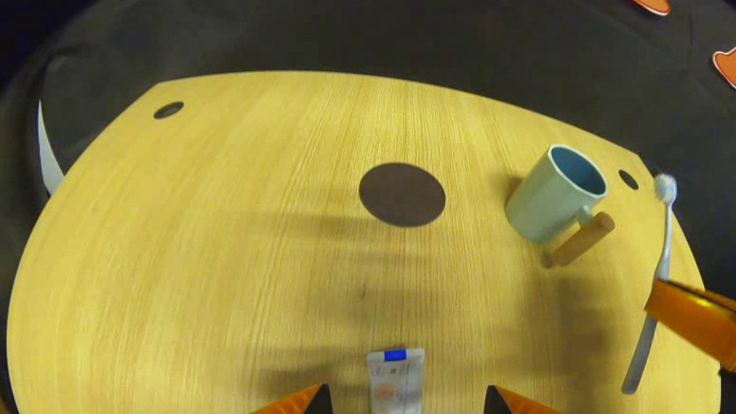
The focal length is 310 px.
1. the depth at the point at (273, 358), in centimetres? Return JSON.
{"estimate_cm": 19.8}
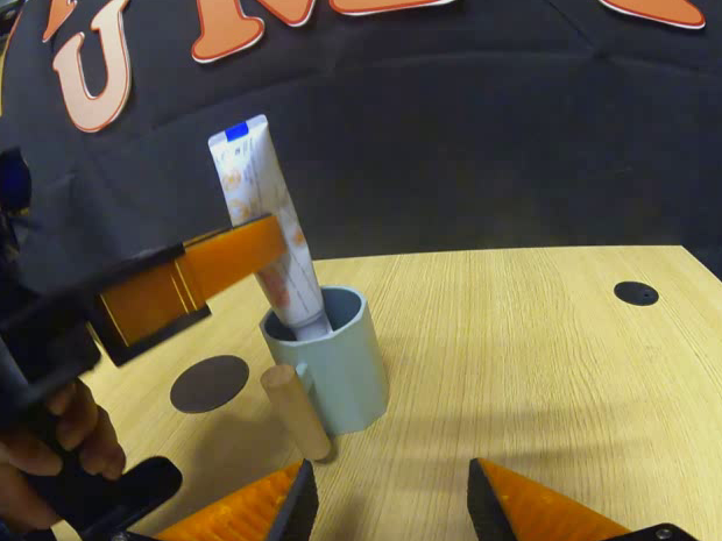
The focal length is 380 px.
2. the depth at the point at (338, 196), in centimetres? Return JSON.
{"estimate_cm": 52.6}
